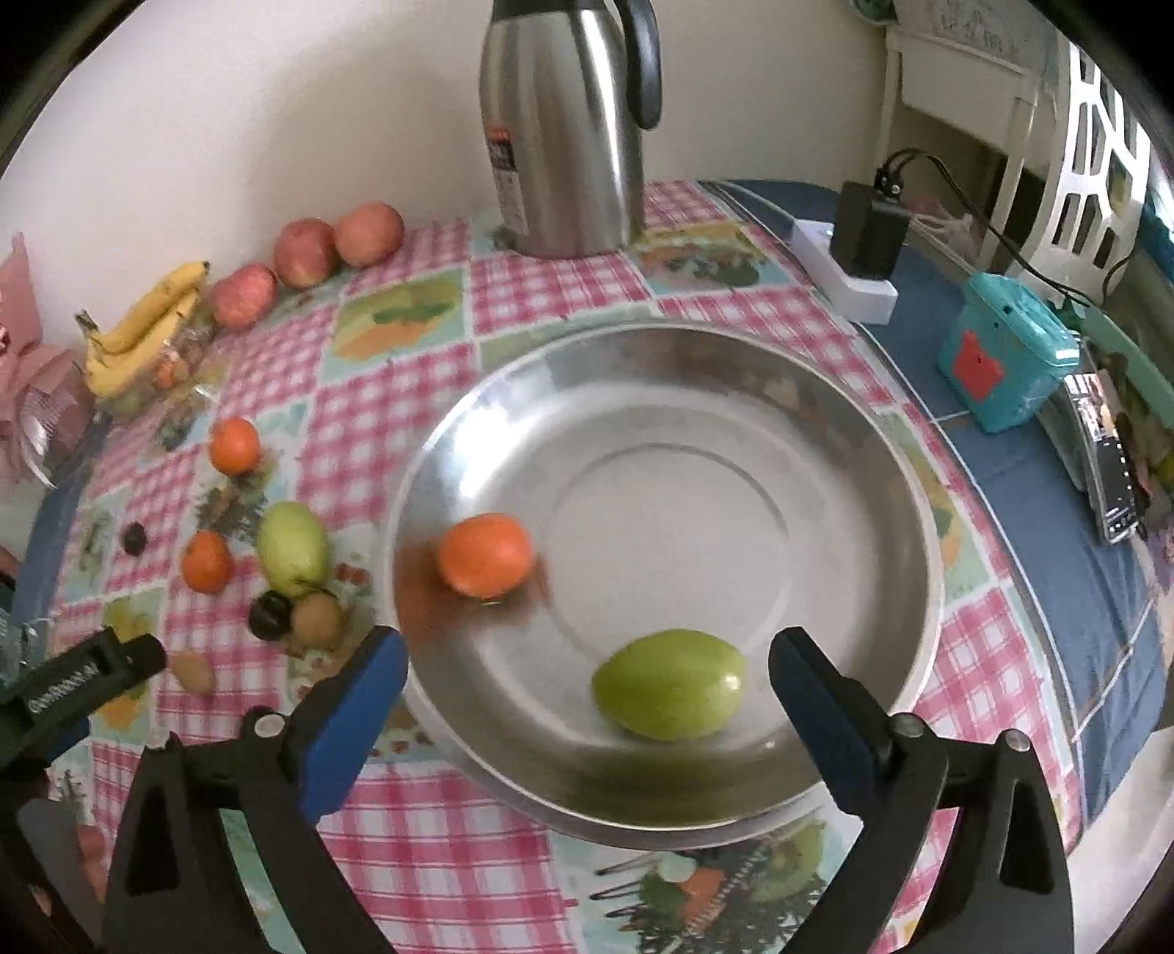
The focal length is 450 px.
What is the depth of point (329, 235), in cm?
35.3
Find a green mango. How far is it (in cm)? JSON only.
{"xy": [674, 684], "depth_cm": 13.4}
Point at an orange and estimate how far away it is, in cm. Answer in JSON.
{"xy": [483, 555], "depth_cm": 16.6}
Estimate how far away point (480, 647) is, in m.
0.175
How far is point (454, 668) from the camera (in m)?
0.160
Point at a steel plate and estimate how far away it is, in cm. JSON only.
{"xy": [687, 475], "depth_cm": 21.3}
